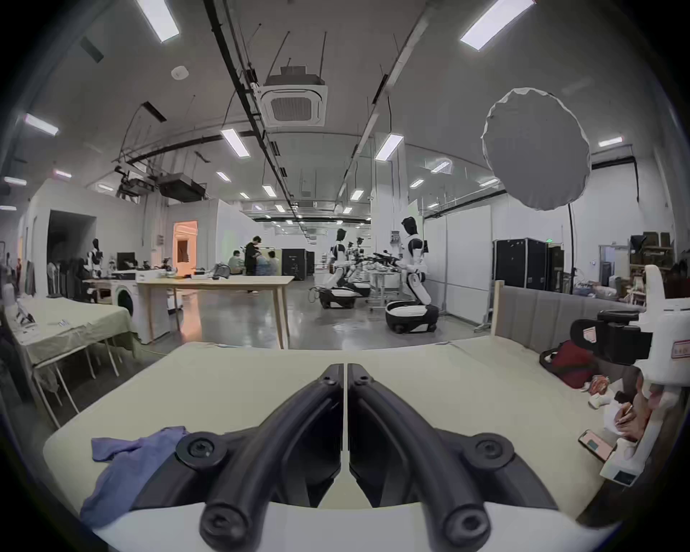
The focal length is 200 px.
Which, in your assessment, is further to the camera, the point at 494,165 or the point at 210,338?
the point at 210,338

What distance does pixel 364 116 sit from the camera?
4.447 m

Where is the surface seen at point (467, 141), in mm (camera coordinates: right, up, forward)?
(4012, 4446, 4963)

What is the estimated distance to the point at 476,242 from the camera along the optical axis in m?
2.575

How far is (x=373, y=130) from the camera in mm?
5234

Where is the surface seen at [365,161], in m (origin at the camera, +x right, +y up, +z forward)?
(0.747, 4.325, 6.830)

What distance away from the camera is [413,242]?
2.441 meters

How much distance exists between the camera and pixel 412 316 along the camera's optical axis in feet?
7.981

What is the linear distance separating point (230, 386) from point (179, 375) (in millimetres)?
269

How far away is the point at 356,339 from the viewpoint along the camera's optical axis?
241.8 centimetres

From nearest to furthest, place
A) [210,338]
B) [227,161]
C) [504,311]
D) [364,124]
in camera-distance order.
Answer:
[504,311] → [210,338] → [364,124] → [227,161]

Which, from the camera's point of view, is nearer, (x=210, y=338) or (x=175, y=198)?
(x=210, y=338)

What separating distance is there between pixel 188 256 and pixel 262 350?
7.003 metres

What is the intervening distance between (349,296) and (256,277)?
6.648ft

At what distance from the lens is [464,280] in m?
2.846

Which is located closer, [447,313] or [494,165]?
[494,165]

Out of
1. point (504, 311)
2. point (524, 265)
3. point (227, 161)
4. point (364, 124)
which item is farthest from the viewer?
point (227, 161)

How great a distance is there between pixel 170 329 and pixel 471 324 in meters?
4.401

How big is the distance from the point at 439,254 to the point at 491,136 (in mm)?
2656

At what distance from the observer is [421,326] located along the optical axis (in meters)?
2.499

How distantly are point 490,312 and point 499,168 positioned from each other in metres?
2.273

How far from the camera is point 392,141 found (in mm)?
3461

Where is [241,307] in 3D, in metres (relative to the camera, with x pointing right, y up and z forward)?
(-2.150, -0.634, 3.865)
